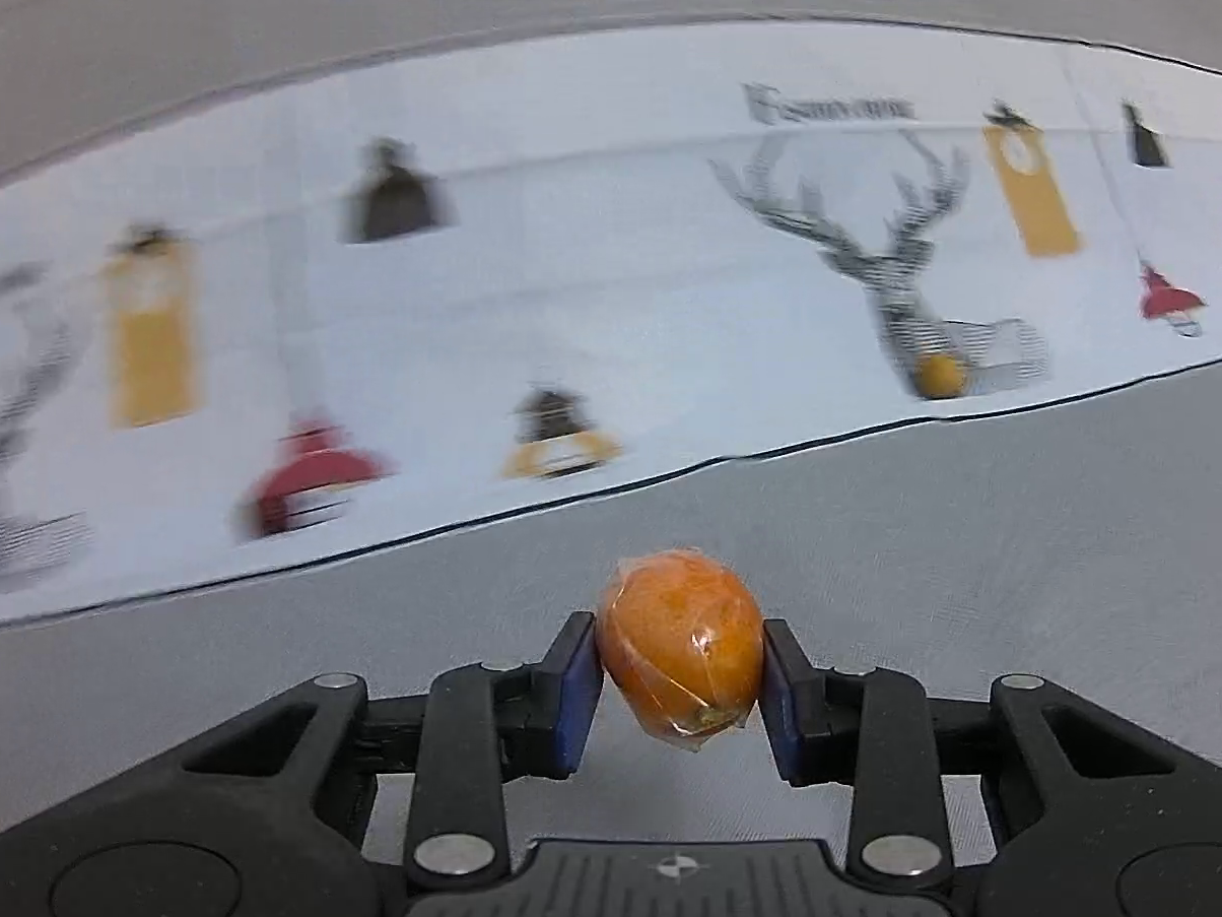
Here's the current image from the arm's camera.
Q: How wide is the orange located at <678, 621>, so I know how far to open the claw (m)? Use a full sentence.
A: The width across the orange located at <678, 621> works out to 0.028 metres.
